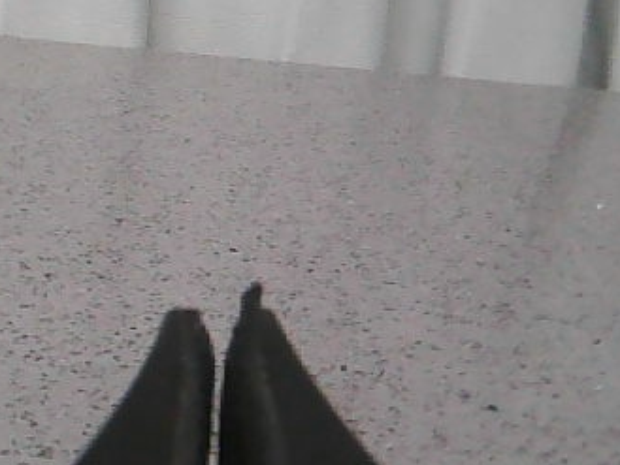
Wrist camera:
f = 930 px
far object the spot at pixel (59, 428) vs the spot at pixel (579, 270): The spot at pixel (579, 270).
direct distance the spot at pixel (364, 21)–the spot at pixel (59, 428): 0.405 metres.
depth of the spot at pixel (81, 262): 0.340 metres.
the spot at pixel (34, 208) depth: 0.374 metres.
the spot at pixel (374, 78) observed depth: 0.598 metres.
the spot at pixel (364, 21) camera depth: 0.601 metres.
real distance the spot at pixel (81, 262) to the spot at pixel (374, 78): 0.308 metres.
